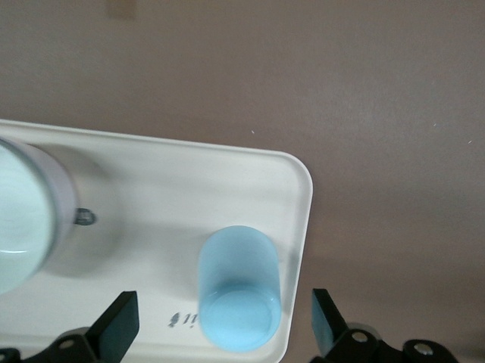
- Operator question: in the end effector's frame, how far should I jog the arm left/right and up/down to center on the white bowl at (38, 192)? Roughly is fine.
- 5 in left, 2 in up.
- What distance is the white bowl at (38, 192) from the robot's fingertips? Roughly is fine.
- Approx. 6 in.
